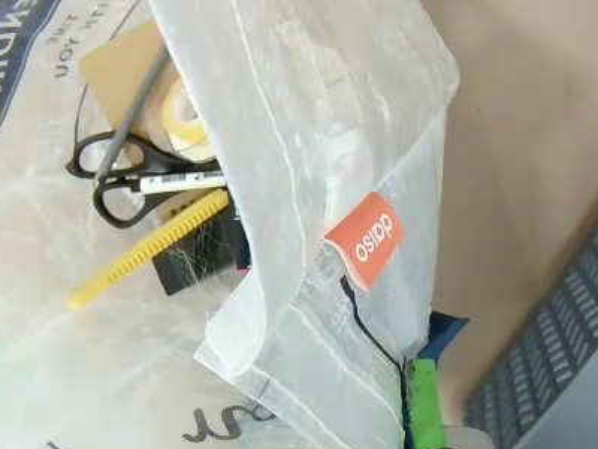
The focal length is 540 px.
- depth of the spot at (x=367, y=365): 111 mm
- the spot at (x=407, y=436) distance from viewpoint: 107 mm
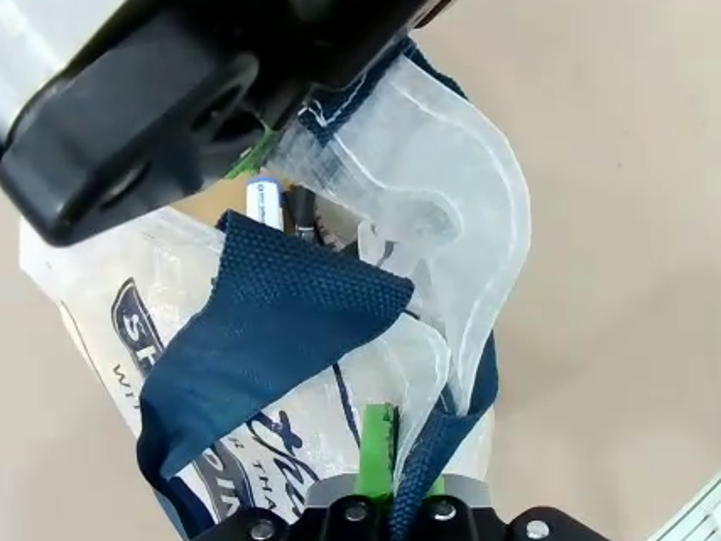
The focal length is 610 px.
- depth of the spot at (x=677, y=322): 438 mm
- the spot at (x=608, y=501) distance from viewpoint: 425 mm
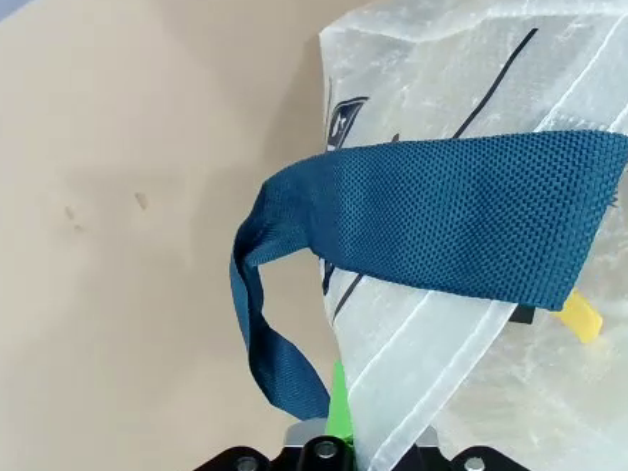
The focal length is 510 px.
- depth of the spot at (x=160, y=276): 381 mm
- the spot at (x=365, y=430) distance from viewpoint: 102 mm
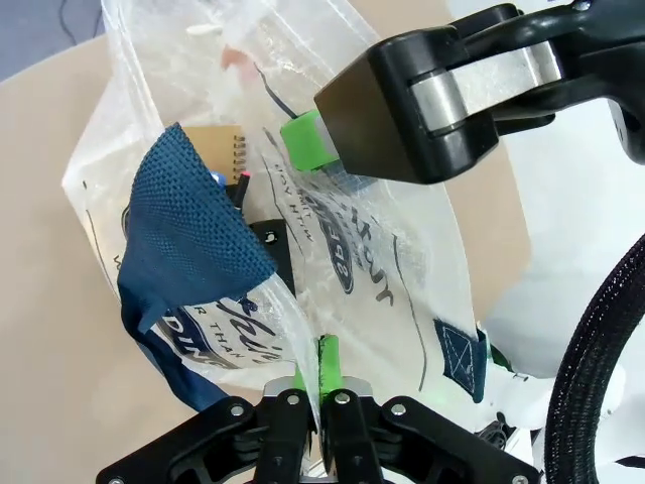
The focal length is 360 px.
- depth of the spot at (x=542, y=333): 1397 mm
- the spot at (x=483, y=270) distance from viewpoint: 625 mm
